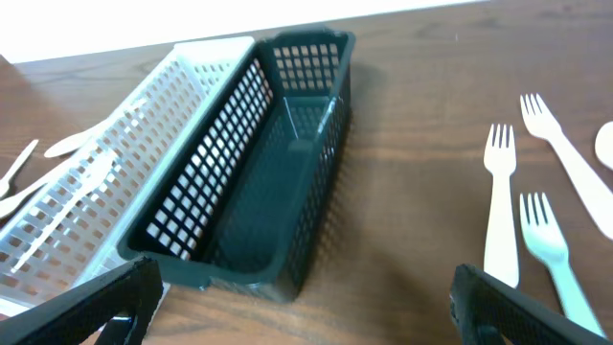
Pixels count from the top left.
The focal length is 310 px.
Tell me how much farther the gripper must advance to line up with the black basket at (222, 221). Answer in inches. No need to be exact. 8 inches
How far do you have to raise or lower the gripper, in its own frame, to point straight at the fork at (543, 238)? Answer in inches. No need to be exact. Down by 3 inches
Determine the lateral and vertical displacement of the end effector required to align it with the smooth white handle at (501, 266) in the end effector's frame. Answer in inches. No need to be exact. Right by 6 inches, down by 4 inches
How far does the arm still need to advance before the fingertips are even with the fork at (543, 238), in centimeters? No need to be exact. 12 centimeters
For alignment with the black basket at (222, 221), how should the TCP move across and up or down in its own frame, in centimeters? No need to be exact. Left by 8 centimeters, down by 11 centimeters
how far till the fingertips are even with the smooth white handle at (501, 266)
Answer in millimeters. 111 millimeters
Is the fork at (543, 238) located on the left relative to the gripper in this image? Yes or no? No
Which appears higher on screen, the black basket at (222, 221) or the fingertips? The black basket at (222, 221)
